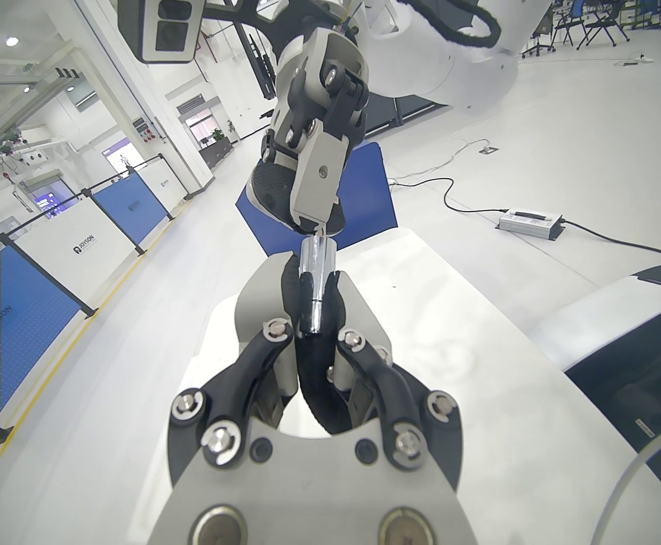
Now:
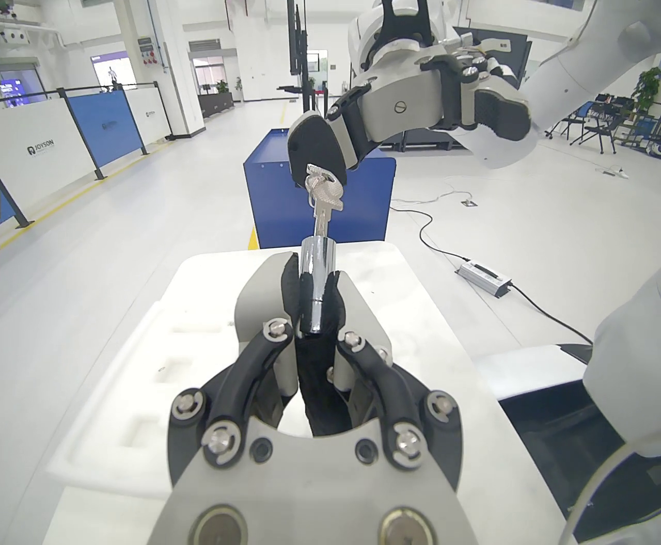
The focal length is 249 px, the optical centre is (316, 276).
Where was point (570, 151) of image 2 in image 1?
[580, 56]
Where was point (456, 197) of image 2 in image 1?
[472, 149]
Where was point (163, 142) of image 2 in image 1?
[183, 203]
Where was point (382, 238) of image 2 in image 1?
[395, 225]
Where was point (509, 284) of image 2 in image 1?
[561, 221]
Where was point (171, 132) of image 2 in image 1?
[187, 192]
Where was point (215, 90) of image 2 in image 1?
[212, 140]
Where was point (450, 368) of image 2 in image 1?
[499, 347]
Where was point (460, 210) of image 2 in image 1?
[481, 160]
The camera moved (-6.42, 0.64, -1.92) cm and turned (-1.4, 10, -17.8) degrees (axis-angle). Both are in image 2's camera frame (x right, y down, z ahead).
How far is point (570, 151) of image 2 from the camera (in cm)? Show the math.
Same point in image 1: (580, 56)
Lens distortion: too large to triangulate
Depth ~ 394.3 cm
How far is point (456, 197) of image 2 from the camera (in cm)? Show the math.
Same point in image 1: (472, 149)
Lens distortion: too large to triangulate
Depth ~ 251.8 cm
